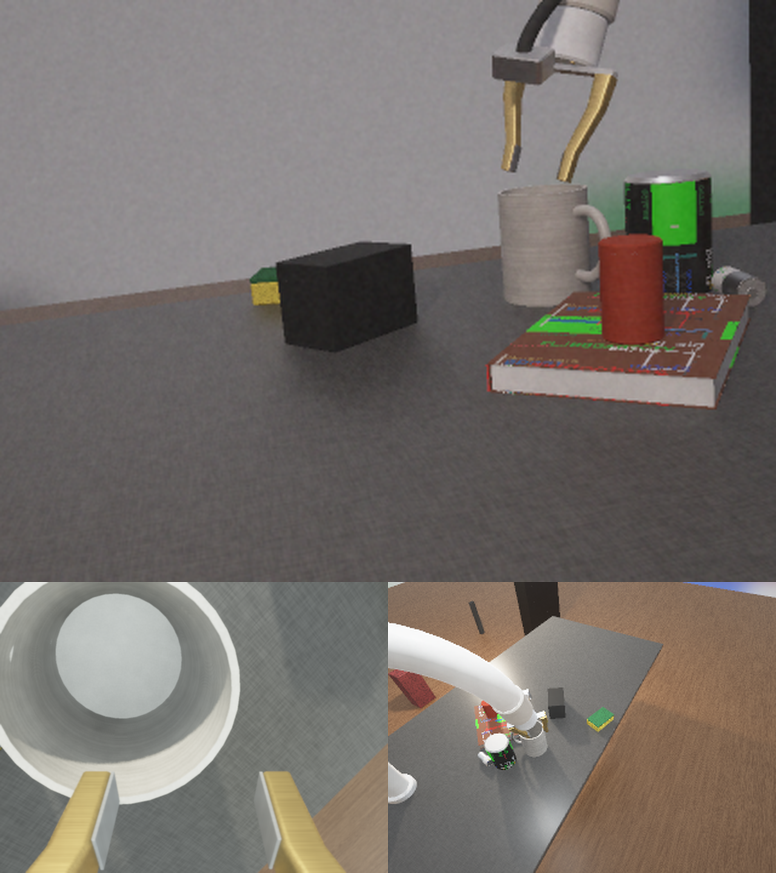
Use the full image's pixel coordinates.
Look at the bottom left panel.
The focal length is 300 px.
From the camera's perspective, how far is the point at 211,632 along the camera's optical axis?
0.359 feet

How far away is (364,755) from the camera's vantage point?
0.265 metres

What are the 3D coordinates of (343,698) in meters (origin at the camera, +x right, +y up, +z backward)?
(0.118, 0.023, -0.241)

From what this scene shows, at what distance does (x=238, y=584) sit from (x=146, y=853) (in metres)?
0.212

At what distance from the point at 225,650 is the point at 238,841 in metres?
0.207

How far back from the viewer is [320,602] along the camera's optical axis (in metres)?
0.211

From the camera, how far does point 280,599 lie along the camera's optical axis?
20.4 cm

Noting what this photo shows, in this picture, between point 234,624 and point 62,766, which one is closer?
point 62,766

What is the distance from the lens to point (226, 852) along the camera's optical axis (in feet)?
0.874

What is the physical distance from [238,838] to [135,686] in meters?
0.159

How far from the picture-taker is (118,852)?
9.49 inches

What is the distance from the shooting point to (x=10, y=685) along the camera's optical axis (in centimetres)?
10.6

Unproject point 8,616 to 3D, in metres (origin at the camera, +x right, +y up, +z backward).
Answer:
(-0.052, 0.031, -0.086)

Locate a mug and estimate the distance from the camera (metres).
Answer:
(114,684), 0.194 metres

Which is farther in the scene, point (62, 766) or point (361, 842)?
point (361, 842)

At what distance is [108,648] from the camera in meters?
0.187

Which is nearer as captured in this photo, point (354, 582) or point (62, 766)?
point (62, 766)

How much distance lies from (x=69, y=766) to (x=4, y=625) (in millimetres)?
56
